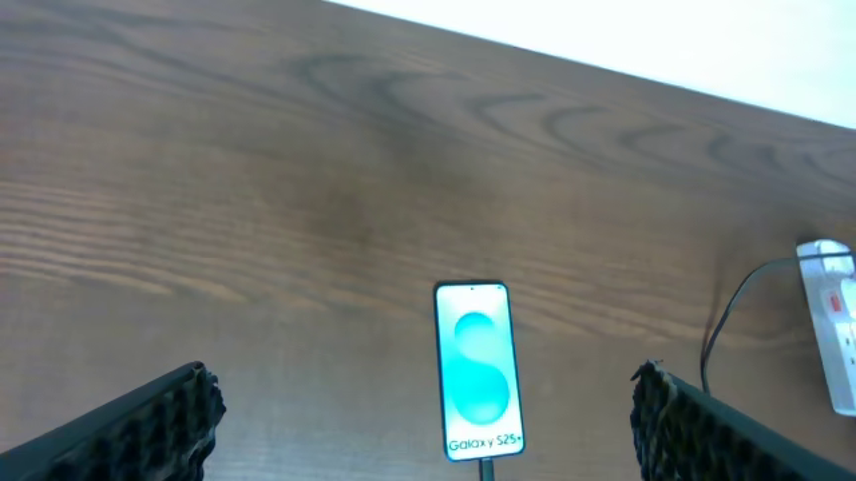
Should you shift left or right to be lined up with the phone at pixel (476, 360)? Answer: Right.
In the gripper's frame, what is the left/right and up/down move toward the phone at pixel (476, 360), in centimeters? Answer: 4.3 cm right, then 21.2 cm down.
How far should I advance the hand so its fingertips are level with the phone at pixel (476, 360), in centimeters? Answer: Approximately 25.2 cm.
